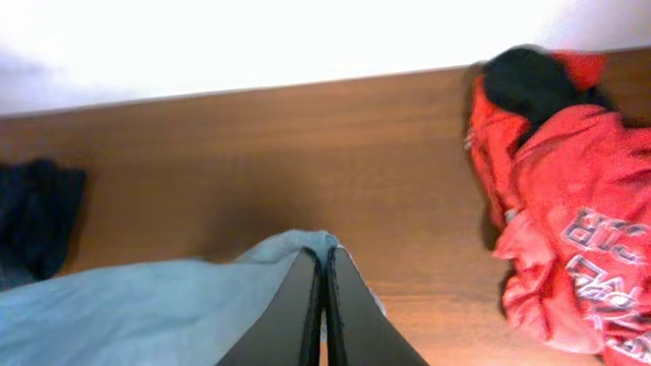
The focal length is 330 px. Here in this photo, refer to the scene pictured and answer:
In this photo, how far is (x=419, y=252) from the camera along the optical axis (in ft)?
1.719

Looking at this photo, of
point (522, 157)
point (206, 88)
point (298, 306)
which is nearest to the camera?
point (298, 306)

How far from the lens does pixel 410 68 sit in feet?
2.071

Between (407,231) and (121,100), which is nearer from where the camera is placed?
(407,231)

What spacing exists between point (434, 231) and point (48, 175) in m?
0.753

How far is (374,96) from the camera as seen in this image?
24.90 inches

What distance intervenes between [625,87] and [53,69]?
1034 millimetres

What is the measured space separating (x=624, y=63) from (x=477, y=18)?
0.939 feet

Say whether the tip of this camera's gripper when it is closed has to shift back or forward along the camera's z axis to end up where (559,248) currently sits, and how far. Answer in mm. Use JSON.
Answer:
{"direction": "forward", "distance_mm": 346}

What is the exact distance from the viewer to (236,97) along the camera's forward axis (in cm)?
68.6

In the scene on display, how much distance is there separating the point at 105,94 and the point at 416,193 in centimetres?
67.7

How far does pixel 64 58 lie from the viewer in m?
0.603

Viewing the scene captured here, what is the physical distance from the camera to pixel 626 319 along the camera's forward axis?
394 mm

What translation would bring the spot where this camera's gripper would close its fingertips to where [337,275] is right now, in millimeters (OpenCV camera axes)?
(4, -12, -14)

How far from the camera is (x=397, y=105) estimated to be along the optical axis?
61.9 cm

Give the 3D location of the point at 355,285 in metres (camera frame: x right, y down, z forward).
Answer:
(0.008, 0.024, 0.075)

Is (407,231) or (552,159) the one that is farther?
(407,231)

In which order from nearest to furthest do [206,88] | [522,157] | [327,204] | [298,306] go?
[298,306] → [522,157] → [327,204] → [206,88]

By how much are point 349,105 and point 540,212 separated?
363 millimetres

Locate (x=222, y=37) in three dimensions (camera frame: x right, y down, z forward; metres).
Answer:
(-0.169, -0.245, 0.555)

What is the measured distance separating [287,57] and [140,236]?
1.411 feet

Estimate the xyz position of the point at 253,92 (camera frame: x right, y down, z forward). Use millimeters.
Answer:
(-142, -186, 683)

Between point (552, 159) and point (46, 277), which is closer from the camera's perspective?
point (552, 159)

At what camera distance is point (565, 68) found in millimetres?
554

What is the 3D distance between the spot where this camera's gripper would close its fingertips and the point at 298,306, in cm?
2.9

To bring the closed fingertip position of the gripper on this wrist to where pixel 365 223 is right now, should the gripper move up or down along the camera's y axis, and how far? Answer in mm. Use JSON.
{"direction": "down", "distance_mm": 34}

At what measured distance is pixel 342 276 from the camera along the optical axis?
0.080 metres
